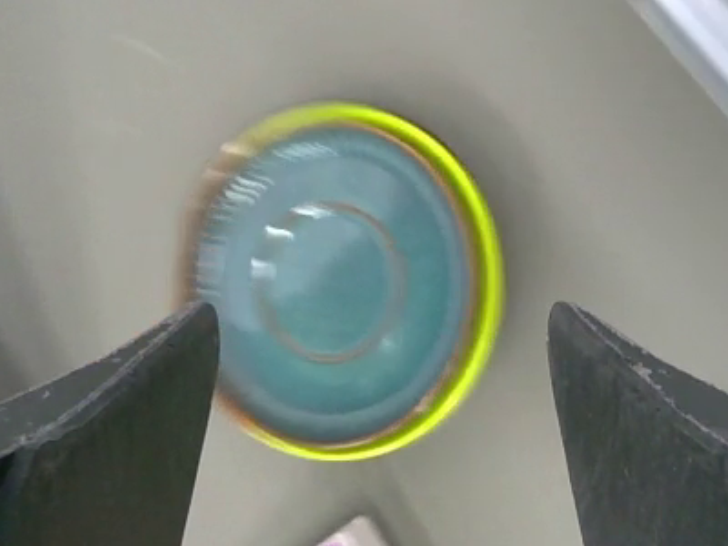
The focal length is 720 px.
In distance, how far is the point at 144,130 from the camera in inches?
15.88

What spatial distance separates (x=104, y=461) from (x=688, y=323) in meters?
0.258

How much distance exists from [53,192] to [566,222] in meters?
0.296

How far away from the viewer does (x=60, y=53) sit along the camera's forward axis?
43.2 centimetres

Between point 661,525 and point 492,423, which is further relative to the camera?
point 492,423

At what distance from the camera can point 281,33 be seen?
374 mm

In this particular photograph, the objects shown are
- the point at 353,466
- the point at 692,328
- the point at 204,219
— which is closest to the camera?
the point at 692,328

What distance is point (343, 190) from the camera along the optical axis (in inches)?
13.17

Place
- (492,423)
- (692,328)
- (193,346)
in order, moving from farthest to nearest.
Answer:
(492,423) > (692,328) > (193,346)

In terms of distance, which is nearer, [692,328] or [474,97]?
[692,328]

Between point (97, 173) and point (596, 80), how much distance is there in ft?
0.915

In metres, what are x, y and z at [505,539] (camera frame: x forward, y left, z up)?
(0.314, -0.061, -0.115)

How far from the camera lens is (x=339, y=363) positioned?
0.327 meters

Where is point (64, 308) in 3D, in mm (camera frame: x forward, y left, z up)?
(415, 170, -20)

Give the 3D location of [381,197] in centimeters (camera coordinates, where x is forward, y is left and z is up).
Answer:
(32.5, -0.8, 3.5)

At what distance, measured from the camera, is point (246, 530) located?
0.362 meters

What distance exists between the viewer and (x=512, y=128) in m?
0.324

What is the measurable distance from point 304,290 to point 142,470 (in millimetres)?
234

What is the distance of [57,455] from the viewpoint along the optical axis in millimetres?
81

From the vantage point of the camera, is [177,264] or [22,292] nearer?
[177,264]

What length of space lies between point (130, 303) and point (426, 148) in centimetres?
18.9

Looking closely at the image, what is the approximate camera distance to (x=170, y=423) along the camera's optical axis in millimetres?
120

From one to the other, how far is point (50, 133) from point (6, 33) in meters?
0.081
